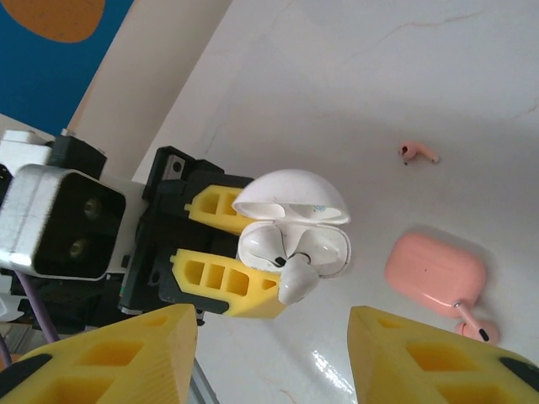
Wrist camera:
Of the gripper's left or right sides in the wrist camera view, which one has the earbud at (x=408, y=149)?
=> right
After mirroring the image top-to-bottom, on which side of the gripper, left or right, would the earbud at (x=408, y=149) sit?
=> right
